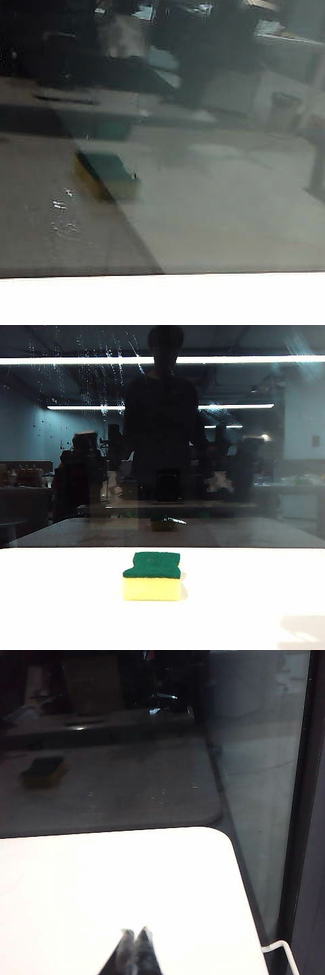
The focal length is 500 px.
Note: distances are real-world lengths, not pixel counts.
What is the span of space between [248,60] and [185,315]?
0.25 metres

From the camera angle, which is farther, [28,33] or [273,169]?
[273,169]

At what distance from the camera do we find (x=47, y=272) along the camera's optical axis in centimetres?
49.4

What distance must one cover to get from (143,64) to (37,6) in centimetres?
10.1

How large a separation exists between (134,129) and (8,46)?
134mm

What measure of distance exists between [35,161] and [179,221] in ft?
0.57

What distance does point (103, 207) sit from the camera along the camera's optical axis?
0.49m

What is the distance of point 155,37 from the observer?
434mm

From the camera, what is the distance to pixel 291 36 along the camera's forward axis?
48.7 cm

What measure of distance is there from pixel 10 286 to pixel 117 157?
15.9cm

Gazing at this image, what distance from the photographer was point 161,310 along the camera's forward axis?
0.48 m

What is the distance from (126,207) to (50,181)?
0.277 feet

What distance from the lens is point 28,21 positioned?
389 mm

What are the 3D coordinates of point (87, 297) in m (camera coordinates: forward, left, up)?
(0.474, 0.072, -0.130)

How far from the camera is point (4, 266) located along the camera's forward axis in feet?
1.55

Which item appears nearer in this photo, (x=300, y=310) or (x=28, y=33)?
(x=28, y=33)

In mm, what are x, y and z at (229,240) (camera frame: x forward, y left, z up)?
(571, -75, -87)

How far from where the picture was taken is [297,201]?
0.59 m

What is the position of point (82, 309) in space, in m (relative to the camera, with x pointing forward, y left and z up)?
(0.455, 0.073, -0.136)

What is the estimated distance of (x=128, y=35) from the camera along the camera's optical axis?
424 mm
